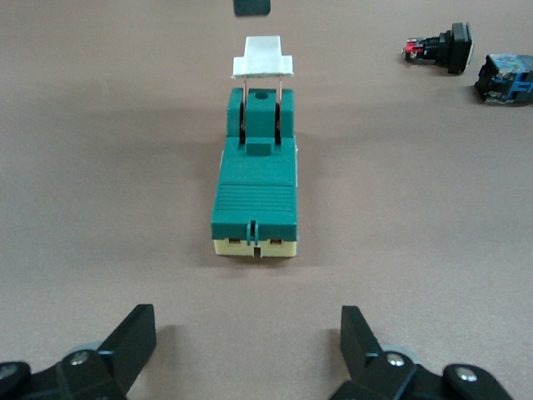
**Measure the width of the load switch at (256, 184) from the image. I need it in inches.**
1.7 in

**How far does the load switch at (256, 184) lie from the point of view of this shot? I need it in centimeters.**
17.5 cm

